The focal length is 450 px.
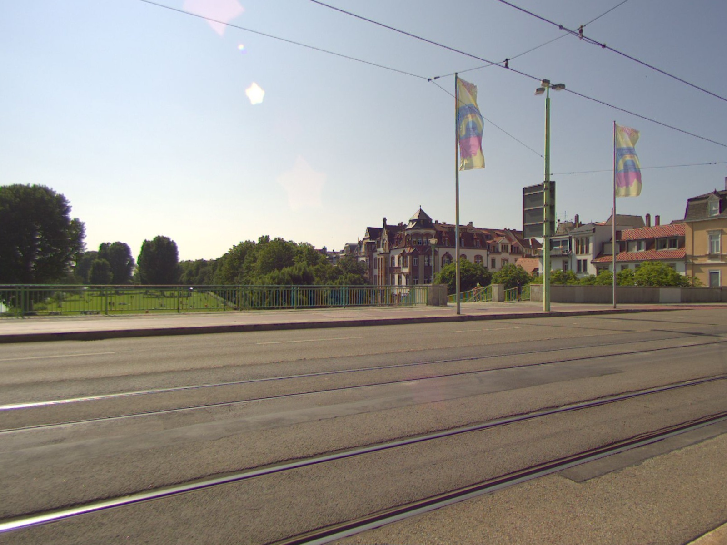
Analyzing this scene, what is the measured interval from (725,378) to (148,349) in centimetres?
1023

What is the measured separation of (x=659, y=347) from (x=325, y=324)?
375 inches

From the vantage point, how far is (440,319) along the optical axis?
17.0 m

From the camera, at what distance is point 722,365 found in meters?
7.27

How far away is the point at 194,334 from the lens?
12412mm

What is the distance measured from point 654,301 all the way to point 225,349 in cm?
2938

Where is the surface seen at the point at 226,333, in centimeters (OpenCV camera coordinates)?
(-378, 162, 1248)

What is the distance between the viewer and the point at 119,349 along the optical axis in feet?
31.0

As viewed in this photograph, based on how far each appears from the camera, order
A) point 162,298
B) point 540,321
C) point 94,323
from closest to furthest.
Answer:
point 94,323, point 540,321, point 162,298

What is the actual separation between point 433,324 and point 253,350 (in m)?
7.49

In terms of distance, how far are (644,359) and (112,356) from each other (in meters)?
9.63

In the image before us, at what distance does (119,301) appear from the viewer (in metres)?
17.1

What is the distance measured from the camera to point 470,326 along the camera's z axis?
14.0 metres

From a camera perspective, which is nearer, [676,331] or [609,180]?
[676,331]

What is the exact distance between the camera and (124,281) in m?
17.3

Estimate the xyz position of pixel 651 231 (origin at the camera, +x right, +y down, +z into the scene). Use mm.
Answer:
(36349, -4935, 55098)

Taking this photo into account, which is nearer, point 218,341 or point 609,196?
point 218,341

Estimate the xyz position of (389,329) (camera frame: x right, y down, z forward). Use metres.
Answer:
(0.78, 1.64, 13.29)

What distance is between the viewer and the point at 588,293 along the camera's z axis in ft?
97.3

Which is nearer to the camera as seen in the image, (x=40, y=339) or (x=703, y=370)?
(x=703, y=370)

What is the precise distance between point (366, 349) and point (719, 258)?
52145 mm

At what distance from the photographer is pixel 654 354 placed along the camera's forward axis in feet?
26.8

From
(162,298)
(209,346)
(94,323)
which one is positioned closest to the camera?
(209,346)
